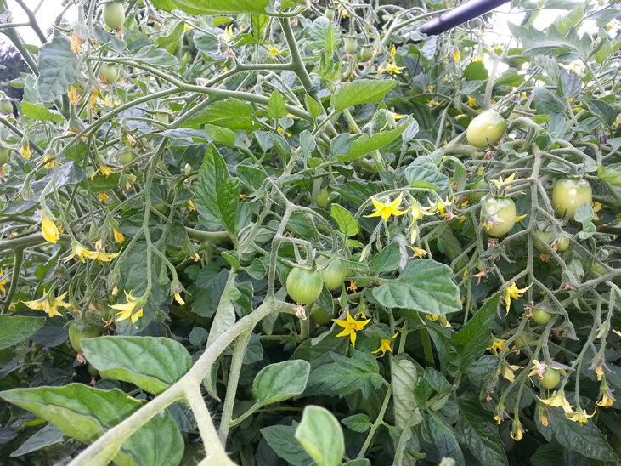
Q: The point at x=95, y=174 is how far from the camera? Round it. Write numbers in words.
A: thirty-four centimetres
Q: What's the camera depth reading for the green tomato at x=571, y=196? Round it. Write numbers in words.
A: thirty centimetres
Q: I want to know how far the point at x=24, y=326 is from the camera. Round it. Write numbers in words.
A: thirty centimetres
